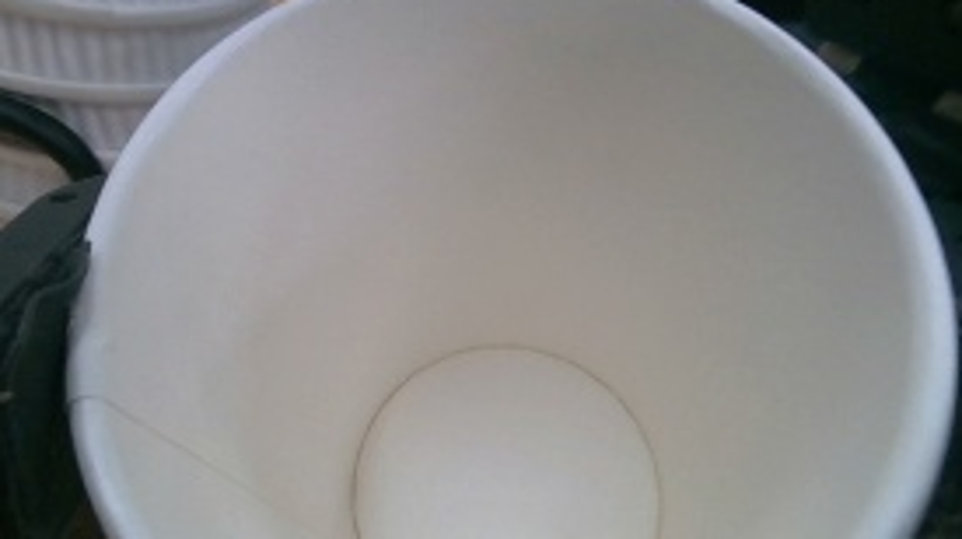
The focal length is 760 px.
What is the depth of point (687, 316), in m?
0.10
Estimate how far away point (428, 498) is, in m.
0.12
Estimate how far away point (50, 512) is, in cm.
7.7
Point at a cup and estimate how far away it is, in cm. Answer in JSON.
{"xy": [515, 337], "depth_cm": 13.4}
